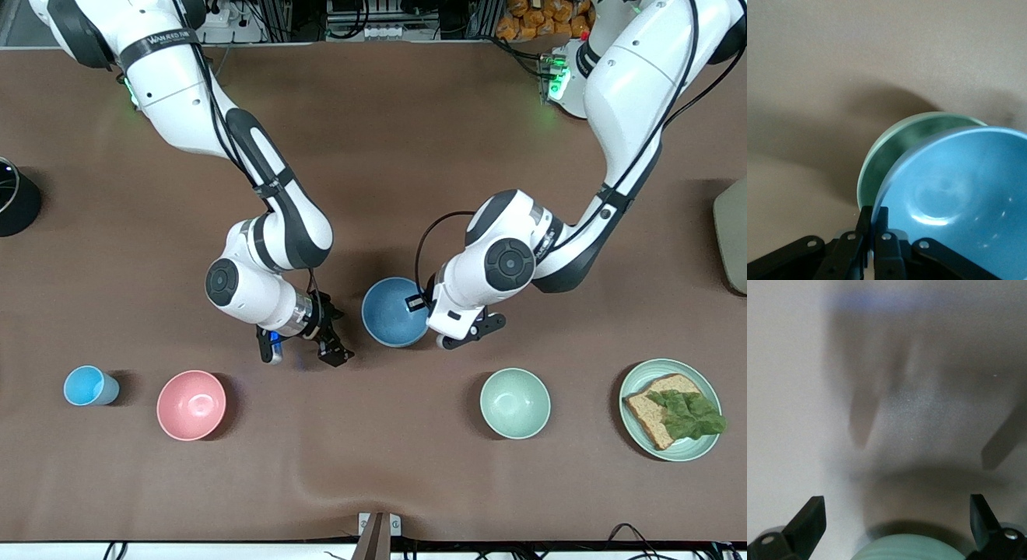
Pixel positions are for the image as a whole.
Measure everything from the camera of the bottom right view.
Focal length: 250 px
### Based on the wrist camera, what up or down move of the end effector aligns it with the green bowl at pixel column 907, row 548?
Down 4.7 centimeters

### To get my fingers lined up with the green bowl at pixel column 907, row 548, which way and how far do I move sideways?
Right 0.6 centimeters

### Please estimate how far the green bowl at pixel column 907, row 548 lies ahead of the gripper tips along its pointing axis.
Approximately 1.4 centimeters

